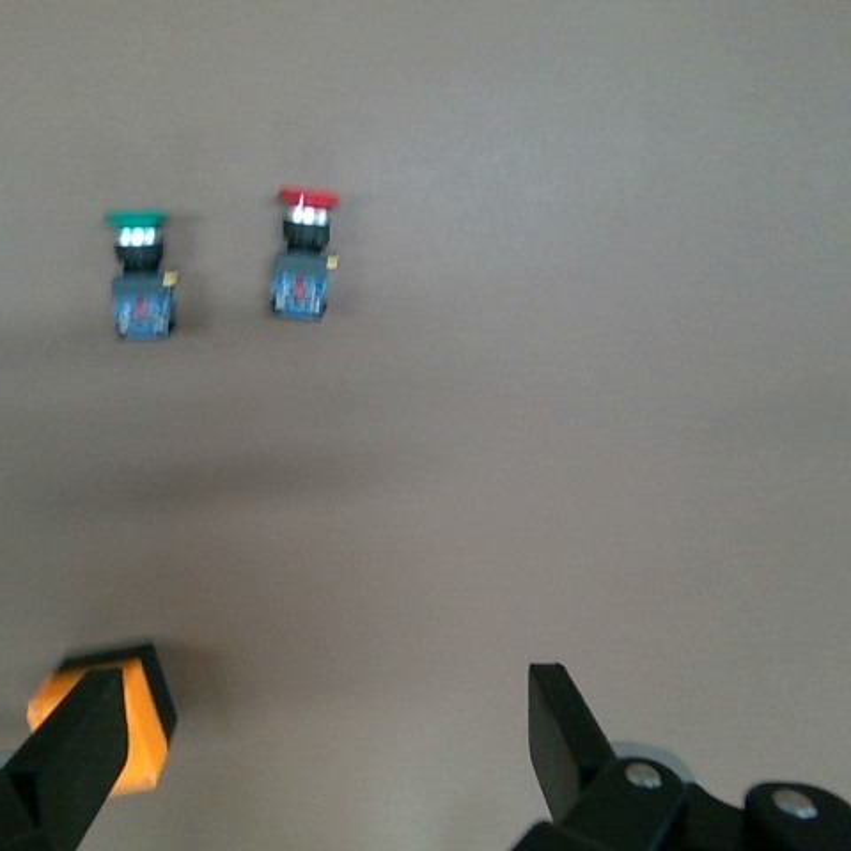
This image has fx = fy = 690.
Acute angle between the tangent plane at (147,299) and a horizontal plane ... 9 deg
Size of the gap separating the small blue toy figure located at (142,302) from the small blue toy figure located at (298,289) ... 6 centimeters
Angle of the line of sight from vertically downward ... 16 deg
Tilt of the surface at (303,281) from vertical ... 83 deg
